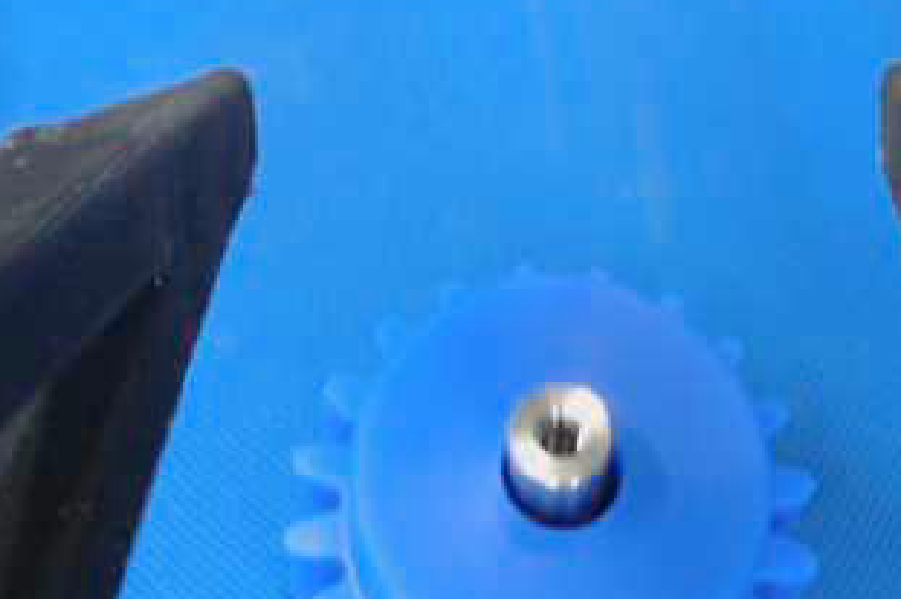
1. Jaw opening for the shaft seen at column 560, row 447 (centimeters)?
roughly 1.2 centimeters
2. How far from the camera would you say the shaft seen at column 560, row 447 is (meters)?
Somewhere near 0.204 meters.
